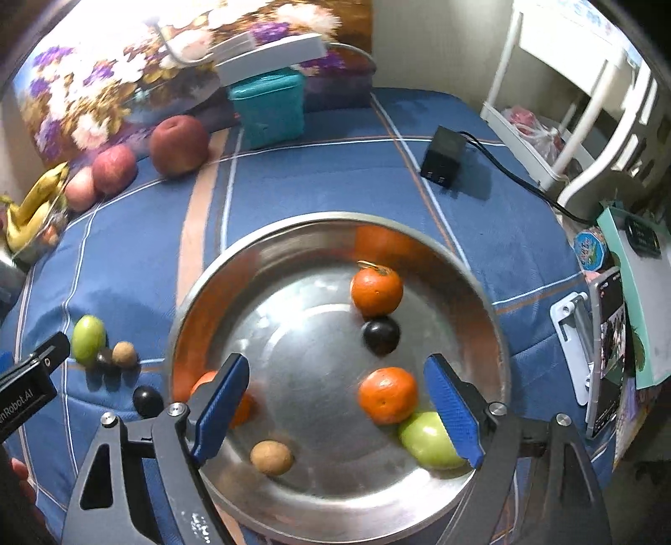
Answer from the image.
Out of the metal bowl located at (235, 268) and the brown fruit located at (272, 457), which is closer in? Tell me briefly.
The brown fruit is the nearer one.
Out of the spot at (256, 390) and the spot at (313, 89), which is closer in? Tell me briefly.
The spot at (256, 390) is the nearer one.
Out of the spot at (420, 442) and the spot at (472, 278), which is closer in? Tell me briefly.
The spot at (420, 442) is the nearer one.
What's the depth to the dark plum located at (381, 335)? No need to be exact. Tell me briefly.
Looks like 166 mm.
